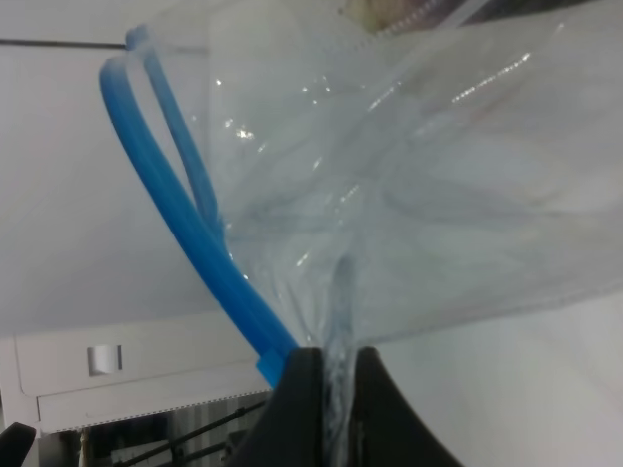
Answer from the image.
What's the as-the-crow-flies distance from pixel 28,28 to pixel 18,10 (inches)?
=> roughly 0.7 in
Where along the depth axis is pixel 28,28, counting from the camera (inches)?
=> roughly 23.6 in
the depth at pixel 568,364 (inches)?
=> roughly 11.1 in
